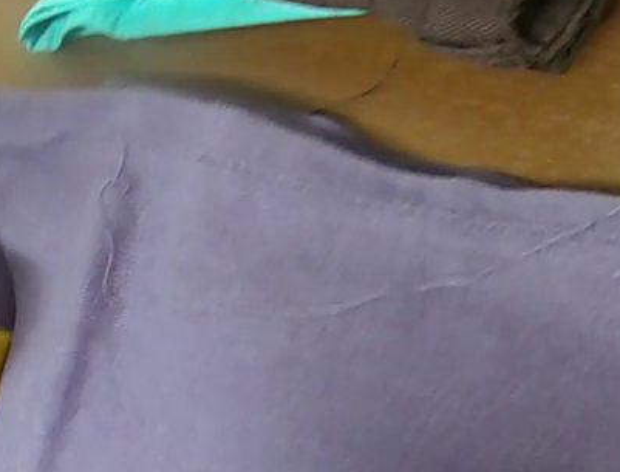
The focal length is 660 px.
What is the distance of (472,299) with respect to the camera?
156 millimetres

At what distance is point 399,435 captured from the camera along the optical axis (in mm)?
150

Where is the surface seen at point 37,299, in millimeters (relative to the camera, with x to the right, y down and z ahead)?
(-97, 21, 219)

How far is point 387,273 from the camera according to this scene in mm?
168

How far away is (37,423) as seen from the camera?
0.656 feet

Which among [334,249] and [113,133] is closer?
[334,249]

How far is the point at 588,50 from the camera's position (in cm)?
18.4

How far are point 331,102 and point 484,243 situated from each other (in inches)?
3.50

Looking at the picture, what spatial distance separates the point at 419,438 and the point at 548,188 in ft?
0.259

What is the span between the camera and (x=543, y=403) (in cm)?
13.8

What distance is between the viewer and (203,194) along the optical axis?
19.8 cm

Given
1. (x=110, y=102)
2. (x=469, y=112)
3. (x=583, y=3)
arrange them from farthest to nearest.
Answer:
1. (x=110, y=102)
2. (x=469, y=112)
3. (x=583, y=3)

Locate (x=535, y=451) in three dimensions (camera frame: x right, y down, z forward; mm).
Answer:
(52, 46, 135)

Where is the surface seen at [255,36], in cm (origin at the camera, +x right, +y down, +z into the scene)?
(-2.1, -8.3, 26.1)

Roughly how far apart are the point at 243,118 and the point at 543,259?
0.328 ft

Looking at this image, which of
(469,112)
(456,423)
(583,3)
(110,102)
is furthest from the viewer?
(110,102)

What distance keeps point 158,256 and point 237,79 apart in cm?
9.0

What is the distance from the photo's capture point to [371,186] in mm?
178

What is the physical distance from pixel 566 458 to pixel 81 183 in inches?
7.09

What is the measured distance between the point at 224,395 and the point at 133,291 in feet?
0.162

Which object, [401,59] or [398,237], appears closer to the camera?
[398,237]

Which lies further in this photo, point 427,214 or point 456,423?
point 427,214

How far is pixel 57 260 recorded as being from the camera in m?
0.219
